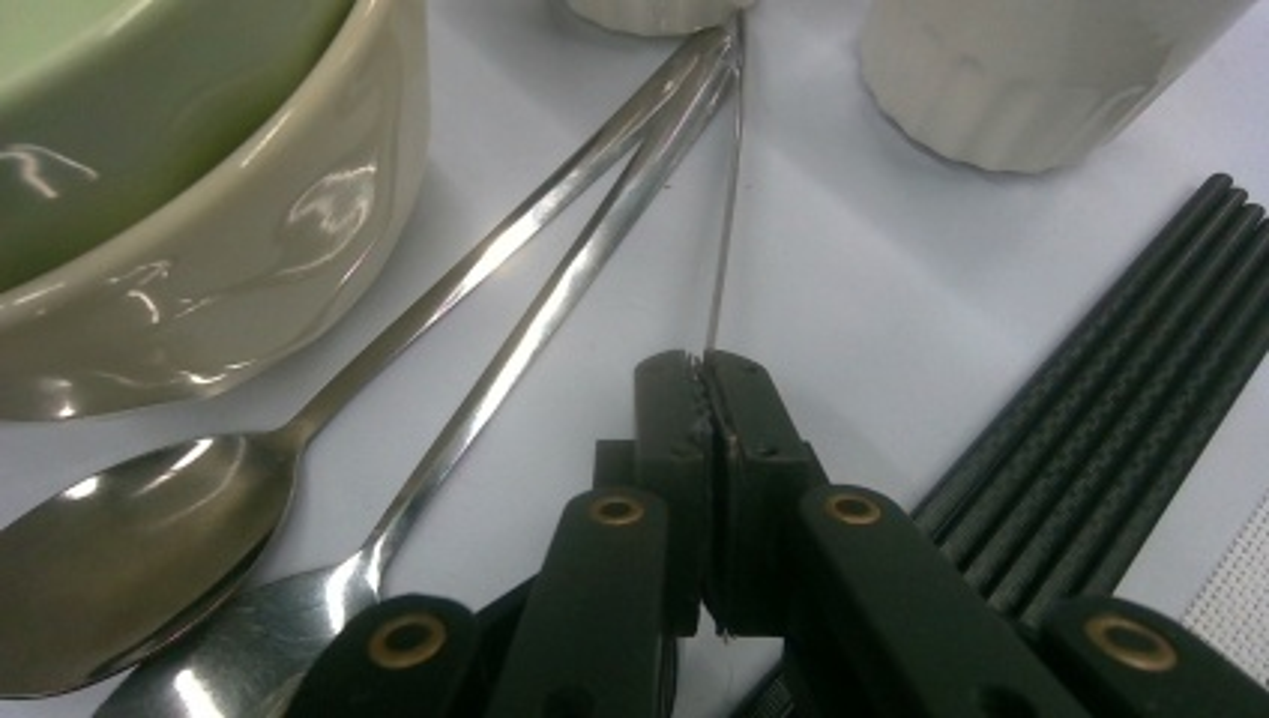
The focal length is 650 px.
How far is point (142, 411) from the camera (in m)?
0.125
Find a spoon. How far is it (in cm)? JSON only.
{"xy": [130, 554], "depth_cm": 10.7}
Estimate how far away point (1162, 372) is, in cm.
12.7
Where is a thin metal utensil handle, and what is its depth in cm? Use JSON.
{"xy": [674, 130], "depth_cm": 15.0}
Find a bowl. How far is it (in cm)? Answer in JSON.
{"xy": [151, 321], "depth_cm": 7.9}
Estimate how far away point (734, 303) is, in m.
0.134
